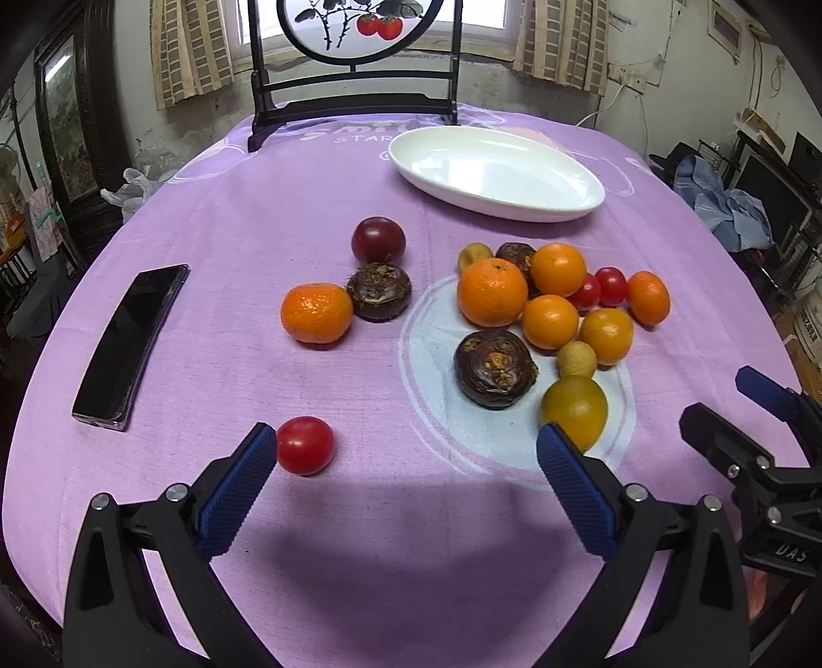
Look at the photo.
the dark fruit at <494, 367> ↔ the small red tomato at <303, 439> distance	10.0 cm
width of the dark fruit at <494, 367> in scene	4.4 cm
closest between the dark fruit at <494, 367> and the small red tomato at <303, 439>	the small red tomato
